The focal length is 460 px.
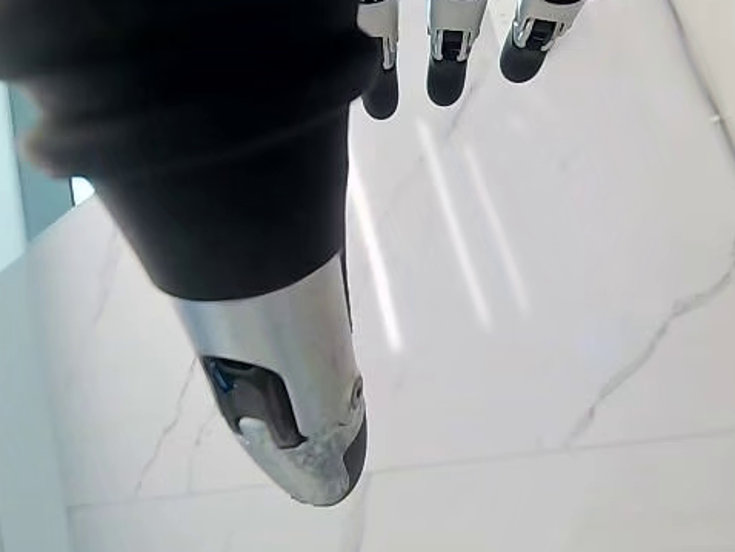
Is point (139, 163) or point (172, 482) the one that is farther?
point (172, 482)

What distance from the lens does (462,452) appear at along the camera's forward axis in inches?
22.29

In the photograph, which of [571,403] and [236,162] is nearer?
[236,162]

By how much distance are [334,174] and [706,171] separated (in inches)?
20.93

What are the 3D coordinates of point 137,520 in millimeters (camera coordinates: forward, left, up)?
(905, 441, -471)

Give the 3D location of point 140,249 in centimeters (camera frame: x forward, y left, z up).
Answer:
(6.2, 3.0, 0.3)

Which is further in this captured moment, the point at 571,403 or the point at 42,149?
the point at 571,403

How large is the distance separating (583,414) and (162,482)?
747 millimetres

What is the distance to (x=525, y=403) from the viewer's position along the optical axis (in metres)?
0.531

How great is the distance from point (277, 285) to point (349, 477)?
4.6 centimetres

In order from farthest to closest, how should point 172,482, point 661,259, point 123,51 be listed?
point 172,482 > point 661,259 > point 123,51

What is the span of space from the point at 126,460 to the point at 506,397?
2.549 ft

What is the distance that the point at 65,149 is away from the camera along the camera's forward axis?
54mm

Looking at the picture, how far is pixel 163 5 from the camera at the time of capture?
0.143 feet

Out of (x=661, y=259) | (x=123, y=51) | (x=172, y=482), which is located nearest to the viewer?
(x=123, y=51)

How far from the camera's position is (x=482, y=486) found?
21.64 inches

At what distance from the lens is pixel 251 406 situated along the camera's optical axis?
7.5cm

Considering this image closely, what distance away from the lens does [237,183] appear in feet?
0.183

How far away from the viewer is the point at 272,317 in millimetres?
67

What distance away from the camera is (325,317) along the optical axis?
0.232 feet

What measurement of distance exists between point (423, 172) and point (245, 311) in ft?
1.911

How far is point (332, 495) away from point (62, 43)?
0.084 meters

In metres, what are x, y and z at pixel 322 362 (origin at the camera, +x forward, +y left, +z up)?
(0.074, 0.007, -0.014)
